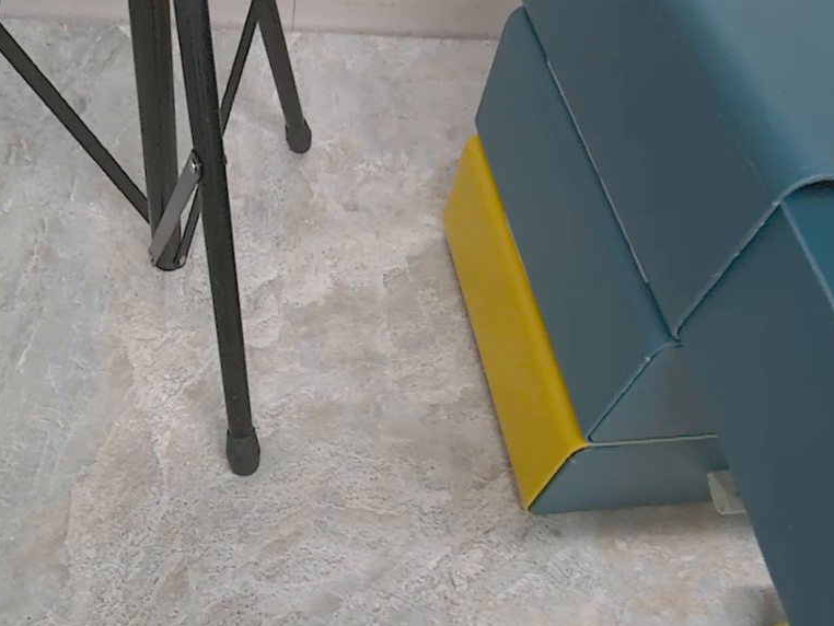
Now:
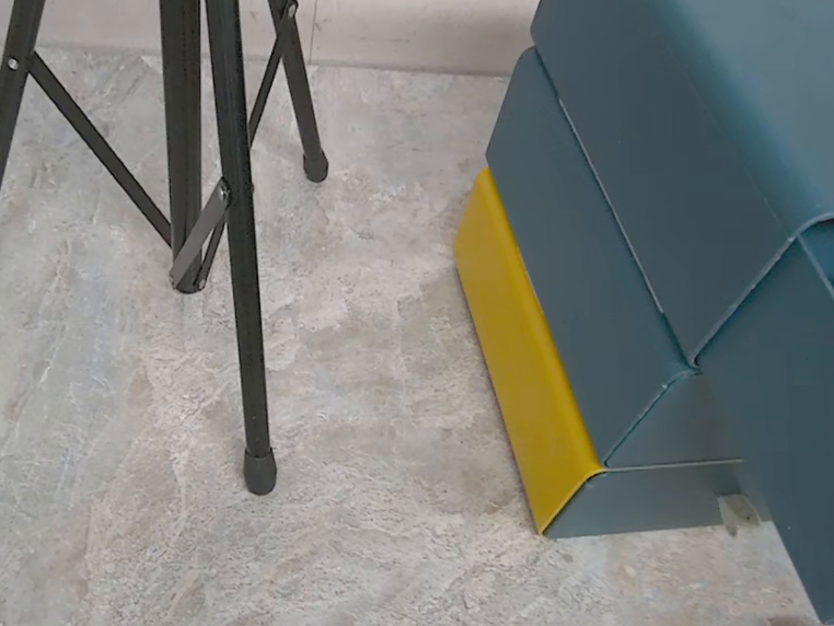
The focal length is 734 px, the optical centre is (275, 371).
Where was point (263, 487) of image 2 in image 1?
[246, 468]
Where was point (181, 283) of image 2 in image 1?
[160, 261]
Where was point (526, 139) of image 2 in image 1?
[511, 104]
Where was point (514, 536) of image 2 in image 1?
[502, 512]
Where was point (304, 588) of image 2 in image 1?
[289, 569]
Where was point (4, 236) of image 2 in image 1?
out of view
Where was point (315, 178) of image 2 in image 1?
[298, 149]
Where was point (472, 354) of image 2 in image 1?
[459, 327]
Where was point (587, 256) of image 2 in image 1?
[573, 225]
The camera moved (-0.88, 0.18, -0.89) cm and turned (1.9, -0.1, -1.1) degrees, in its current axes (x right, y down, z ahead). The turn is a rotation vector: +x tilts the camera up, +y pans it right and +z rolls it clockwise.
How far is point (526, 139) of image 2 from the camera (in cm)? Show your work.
Match in image 1: (511, 104)
Lens distortion: small, but non-square pixels can throw off triangulation
Depth: about 36.5 cm
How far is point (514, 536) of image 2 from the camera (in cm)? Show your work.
Match in image 1: (502, 512)
Lens distortion: small, but non-square pixels can throw off triangulation
Depth: about 39.0 cm
